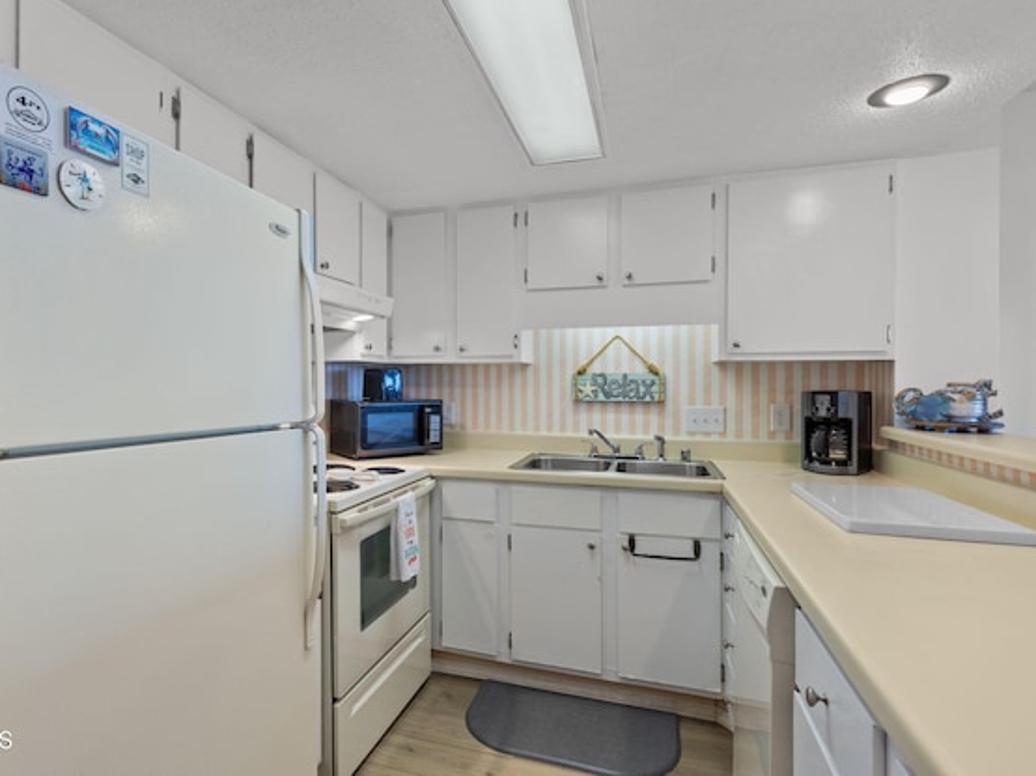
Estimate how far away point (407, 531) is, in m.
2.048
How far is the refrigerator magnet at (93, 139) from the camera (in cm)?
87.3
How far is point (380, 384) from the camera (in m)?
2.981
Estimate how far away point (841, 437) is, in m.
2.209
